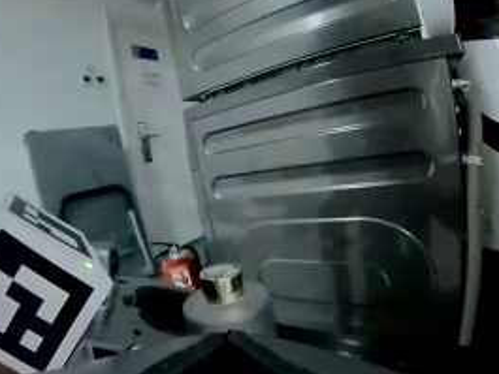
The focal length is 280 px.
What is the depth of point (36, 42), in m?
1.544
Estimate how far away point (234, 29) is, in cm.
47.8
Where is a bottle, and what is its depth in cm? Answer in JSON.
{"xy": [226, 305], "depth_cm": 18.8}
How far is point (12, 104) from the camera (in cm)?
143.7
